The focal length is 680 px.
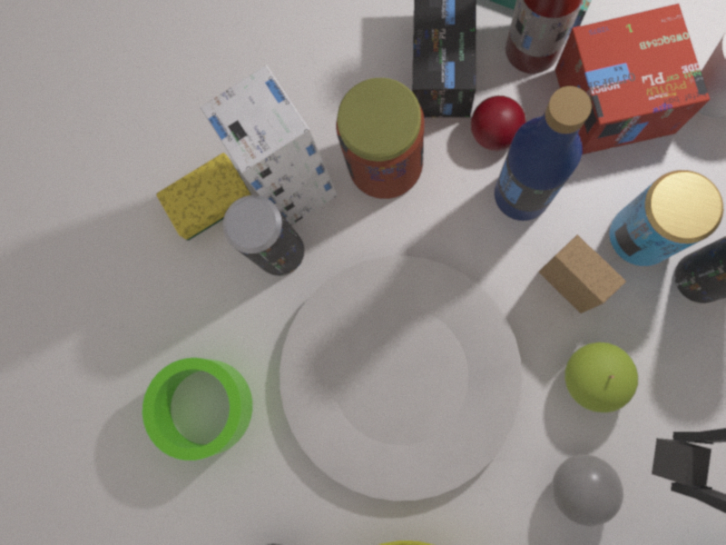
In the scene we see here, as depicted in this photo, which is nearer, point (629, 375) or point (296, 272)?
point (629, 375)

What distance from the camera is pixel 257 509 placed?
695 millimetres

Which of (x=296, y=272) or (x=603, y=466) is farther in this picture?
(x=296, y=272)

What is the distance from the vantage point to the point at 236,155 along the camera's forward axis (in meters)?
0.551

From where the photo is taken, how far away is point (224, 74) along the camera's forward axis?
2.547 feet

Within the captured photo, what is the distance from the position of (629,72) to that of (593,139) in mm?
70

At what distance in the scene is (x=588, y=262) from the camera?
0.622m

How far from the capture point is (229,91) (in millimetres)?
561

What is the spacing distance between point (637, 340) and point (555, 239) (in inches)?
5.12

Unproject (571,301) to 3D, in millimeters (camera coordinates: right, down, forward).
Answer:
(211, 29, 693)

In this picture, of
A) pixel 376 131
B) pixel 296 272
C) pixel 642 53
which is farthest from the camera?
pixel 296 272

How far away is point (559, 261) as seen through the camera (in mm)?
625

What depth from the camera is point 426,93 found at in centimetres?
68.6

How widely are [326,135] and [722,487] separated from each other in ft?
1.762

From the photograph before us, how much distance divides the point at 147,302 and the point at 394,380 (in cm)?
27.9

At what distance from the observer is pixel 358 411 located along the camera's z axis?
0.699 meters

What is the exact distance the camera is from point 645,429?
26.70 inches

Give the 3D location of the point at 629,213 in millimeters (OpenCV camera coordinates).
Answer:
(250, -55, 642)

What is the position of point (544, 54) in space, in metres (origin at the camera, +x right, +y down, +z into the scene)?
(0.186, -0.224, 0.703)

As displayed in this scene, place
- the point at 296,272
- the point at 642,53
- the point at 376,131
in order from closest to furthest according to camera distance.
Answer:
1. the point at 376,131
2. the point at 642,53
3. the point at 296,272

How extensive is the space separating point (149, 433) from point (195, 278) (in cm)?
16.9

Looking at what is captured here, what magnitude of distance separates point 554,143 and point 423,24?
23.3 cm

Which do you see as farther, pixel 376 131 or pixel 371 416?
pixel 371 416
